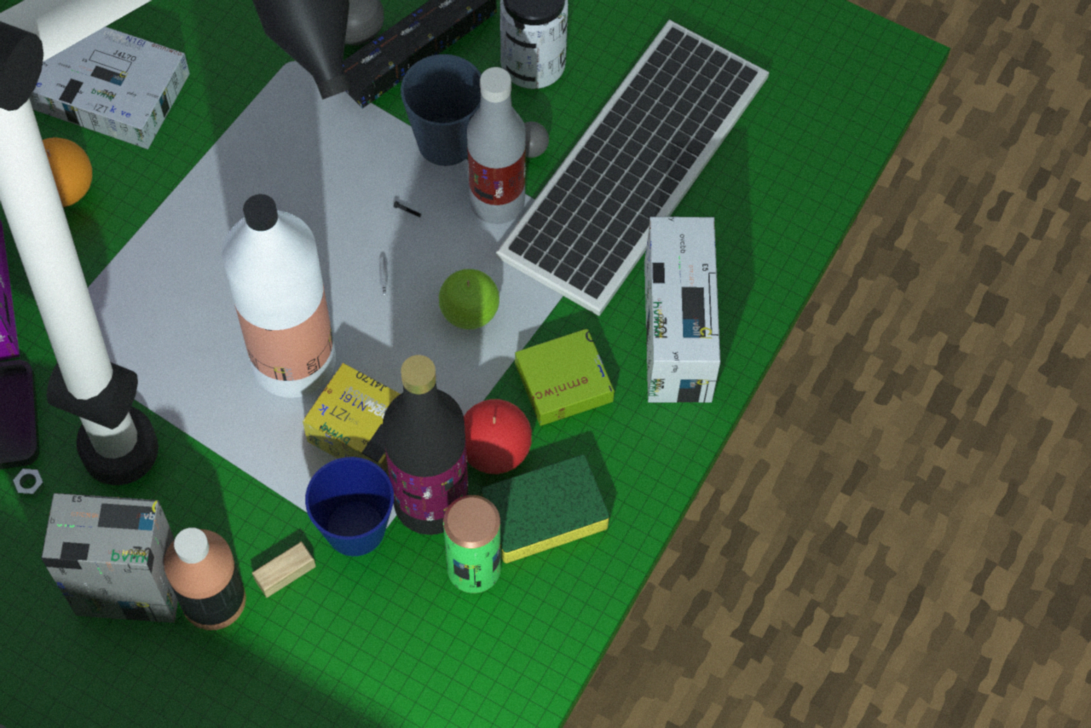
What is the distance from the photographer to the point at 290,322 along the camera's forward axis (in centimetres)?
192.2

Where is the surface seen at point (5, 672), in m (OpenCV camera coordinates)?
(-0.522, 0.298, 1.938)

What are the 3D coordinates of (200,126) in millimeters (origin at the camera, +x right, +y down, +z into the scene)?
(-380, -262, 2211)

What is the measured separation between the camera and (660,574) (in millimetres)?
2818

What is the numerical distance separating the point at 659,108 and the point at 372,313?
0.395 m

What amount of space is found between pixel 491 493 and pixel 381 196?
382 mm

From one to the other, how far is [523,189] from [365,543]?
435 mm

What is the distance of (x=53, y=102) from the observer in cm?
218.3

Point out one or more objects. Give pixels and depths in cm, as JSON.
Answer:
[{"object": "block", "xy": [284, 569], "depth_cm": 196.3}, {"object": "bottle", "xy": [204, 579], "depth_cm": 185.6}]

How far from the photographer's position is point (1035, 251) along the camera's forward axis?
305.3cm

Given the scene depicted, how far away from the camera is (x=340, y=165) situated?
7.189 ft

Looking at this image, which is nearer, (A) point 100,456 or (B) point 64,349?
(B) point 64,349

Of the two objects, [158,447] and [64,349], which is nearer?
[64,349]

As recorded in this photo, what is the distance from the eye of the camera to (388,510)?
1930 millimetres

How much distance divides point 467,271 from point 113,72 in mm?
465

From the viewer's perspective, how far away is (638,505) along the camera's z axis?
6.637 ft

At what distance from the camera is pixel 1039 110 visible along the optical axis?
3.164 m
